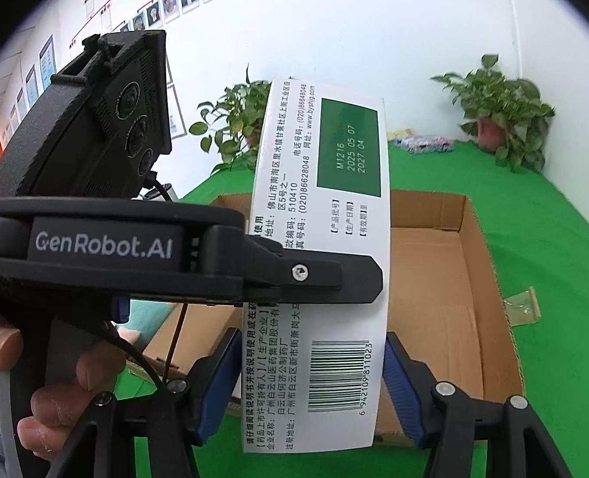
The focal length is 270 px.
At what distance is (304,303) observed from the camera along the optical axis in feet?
0.352

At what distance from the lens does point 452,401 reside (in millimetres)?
61

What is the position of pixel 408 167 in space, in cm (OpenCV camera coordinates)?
(32.3, -21.2, 70.3)

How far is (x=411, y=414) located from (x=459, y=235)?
411 millimetres

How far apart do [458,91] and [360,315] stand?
3.416 feet

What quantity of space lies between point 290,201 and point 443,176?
2.212 feet

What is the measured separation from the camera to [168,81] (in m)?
1.168

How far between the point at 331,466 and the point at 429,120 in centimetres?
118.3

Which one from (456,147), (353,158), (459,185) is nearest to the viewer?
(353,158)

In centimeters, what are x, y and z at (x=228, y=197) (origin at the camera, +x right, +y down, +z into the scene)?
(-13.2, -8.3, 51.7)

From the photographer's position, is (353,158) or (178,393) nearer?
(178,393)

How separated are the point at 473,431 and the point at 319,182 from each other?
0.111m

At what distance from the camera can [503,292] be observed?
0.951 feet

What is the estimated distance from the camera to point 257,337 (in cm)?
10.3

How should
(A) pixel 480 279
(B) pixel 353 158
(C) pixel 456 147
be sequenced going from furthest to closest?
(C) pixel 456 147 → (A) pixel 480 279 → (B) pixel 353 158

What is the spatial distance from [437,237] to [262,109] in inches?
30.66

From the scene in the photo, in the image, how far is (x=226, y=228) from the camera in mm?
65

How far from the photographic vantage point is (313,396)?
0.100m

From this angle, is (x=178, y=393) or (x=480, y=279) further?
(x=480, y=279)

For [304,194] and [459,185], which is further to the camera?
[459,185]

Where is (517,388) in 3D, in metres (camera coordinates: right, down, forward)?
(0.179, 0.117, 0.133)

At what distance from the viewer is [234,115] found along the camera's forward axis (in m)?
0.954

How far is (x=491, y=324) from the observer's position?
220mm
